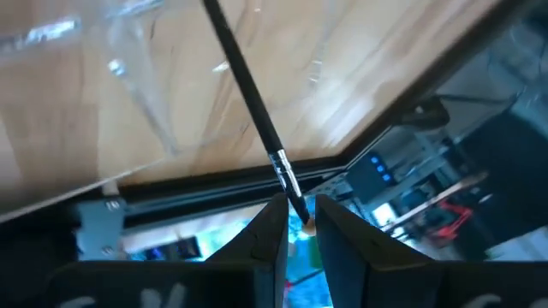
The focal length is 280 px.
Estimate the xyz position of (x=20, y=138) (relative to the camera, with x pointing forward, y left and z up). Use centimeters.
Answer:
(15.4, 14.2, 1.0)

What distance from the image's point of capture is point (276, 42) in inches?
7.01

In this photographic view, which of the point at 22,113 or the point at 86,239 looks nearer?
the point at 22,113

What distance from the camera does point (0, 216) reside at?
187 millimetres

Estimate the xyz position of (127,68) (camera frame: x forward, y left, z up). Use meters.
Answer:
(0.147, 0.079, 0.047)

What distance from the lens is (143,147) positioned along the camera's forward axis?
205 millimetres

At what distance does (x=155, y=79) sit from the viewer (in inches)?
6.32

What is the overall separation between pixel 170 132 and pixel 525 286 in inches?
8.01

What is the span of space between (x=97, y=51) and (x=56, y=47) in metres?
0.016

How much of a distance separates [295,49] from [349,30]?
4.3 cm

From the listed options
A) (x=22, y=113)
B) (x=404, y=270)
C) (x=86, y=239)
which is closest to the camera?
(x=404, y=270)

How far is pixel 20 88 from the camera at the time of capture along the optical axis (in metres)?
0.132

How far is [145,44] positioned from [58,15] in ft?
0.118

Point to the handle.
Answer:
[244,81]

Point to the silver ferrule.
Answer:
[287, 178]

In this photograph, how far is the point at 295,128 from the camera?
0.283 metres

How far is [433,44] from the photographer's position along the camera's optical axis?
261 millimetres

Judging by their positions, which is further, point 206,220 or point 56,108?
point 206,220

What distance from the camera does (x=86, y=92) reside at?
5.86 inches
